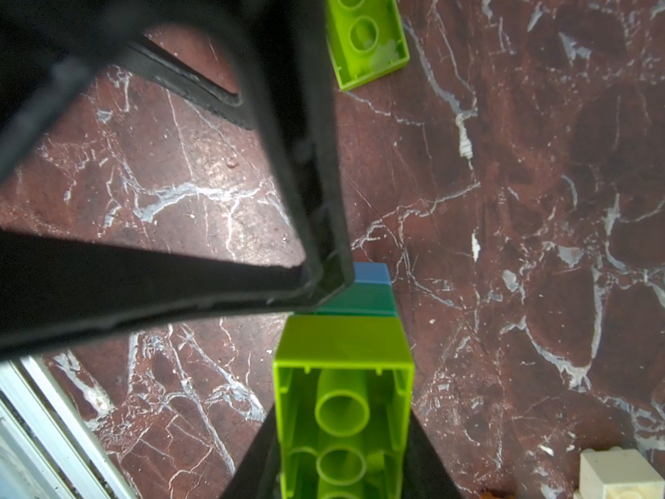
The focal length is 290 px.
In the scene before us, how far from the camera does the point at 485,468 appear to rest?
0.654ft

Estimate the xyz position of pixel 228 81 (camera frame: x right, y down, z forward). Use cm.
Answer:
(-5.2, -7.9, 14.6)

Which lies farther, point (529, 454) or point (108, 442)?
point (108, 442)

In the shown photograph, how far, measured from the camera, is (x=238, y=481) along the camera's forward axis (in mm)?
65

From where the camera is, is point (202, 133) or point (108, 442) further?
point (108, 442)

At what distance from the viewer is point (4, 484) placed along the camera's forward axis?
24.4 centimetres

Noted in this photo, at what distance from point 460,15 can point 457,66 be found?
0.02 m

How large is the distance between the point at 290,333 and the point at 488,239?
127 millimetres

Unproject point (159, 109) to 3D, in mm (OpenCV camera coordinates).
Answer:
(-90, -69, 153)

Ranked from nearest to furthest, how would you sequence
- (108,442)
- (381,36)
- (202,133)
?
(381,36), (202,133), (108,442)

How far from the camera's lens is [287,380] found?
0.228 ft

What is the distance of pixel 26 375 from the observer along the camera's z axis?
0.21 m

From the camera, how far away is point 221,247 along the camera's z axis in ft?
0.56

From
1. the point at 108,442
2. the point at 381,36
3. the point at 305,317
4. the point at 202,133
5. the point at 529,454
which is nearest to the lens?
the point at 305,317

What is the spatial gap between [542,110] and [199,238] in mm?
190

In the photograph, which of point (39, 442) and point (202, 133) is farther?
point (39, 442)

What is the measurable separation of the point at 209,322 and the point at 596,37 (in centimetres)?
24.3

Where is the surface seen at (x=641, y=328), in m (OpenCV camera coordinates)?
(0.175, 0.041, 0.161)

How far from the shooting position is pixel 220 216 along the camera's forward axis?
0.546 feet

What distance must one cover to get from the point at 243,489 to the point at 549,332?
7.02 inches

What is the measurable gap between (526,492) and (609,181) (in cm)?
19.9

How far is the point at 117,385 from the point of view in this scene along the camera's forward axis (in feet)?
0.69

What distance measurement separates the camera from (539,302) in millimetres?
162
